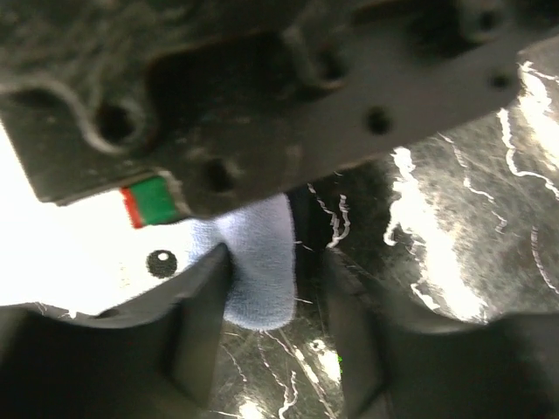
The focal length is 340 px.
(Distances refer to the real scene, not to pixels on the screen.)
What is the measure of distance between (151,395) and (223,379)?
0.12m

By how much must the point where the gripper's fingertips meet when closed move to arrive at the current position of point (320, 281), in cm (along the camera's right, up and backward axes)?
(2.0, -1.2, -0.7)

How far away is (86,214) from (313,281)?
11.4 cm

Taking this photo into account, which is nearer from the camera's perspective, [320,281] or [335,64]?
[335,64]

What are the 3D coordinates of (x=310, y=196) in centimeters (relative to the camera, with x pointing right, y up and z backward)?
(1.3, 0.7, -15.3)

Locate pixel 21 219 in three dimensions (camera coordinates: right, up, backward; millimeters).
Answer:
(-131, -3, -170)

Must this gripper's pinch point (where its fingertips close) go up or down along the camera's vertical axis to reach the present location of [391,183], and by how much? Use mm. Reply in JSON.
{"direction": "up", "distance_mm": 32}

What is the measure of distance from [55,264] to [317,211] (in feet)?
0.43

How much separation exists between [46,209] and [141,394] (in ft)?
0.47

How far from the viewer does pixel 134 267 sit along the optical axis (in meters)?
0.16

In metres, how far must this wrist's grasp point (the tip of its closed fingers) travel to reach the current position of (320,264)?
0.02

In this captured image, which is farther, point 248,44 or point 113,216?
point 113,216

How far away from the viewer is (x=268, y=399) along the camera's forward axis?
16.9 centimetres

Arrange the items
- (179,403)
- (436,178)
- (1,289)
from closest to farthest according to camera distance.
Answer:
(179,403), (436,178), (1,289)

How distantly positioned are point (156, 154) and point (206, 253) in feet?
0.34

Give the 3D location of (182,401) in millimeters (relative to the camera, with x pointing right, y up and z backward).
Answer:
(-23, -44, -78)

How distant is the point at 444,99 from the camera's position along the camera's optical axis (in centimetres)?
4.3

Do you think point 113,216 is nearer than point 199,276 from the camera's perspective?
No

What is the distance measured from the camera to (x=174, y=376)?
71 mm

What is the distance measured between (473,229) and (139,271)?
15.0cm

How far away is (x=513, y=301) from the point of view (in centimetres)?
14.1

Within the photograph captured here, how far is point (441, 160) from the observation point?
0.458 feet

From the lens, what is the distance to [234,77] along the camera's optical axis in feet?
0.11

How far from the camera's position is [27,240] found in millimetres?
170

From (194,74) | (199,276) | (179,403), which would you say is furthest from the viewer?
(199,276)

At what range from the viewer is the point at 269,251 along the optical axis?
0.434ft

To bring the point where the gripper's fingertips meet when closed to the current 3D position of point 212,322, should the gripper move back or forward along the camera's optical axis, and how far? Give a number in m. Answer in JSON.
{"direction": "back", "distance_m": 0.040}
